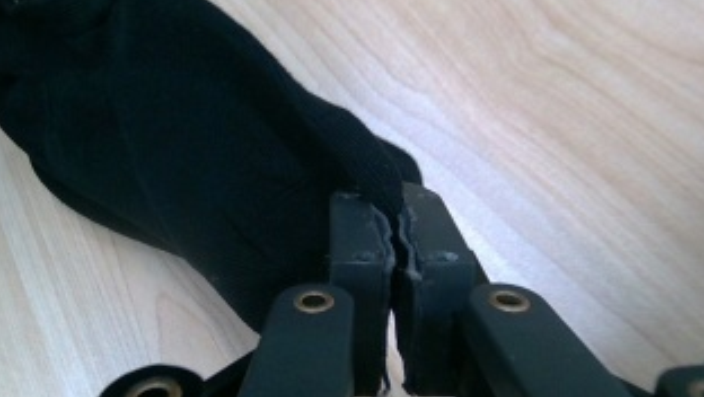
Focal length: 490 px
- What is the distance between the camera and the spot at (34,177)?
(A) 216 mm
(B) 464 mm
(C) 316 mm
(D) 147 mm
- A
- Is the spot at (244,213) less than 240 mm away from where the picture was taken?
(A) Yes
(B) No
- A
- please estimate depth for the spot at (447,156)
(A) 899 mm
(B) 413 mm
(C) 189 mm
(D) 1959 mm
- C
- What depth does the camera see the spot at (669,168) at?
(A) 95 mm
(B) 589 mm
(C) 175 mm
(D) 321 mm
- C
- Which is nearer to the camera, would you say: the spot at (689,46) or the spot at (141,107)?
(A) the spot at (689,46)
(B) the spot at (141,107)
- B
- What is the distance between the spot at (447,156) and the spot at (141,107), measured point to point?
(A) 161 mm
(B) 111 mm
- B
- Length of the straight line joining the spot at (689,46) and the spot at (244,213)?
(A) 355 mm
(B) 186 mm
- B
